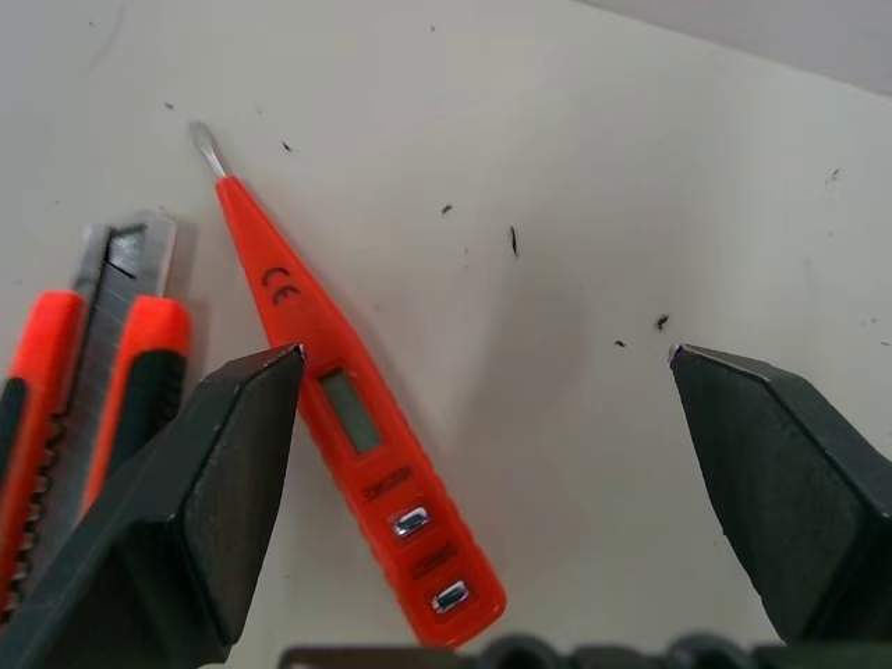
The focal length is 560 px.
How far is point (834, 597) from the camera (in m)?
0.063
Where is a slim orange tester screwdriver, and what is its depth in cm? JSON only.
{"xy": [450, 593], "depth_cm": 9.7}
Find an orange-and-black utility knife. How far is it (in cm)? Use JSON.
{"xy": [94, 382], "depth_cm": 10.8}
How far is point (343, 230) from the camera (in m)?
0.127
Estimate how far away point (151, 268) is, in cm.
11.9
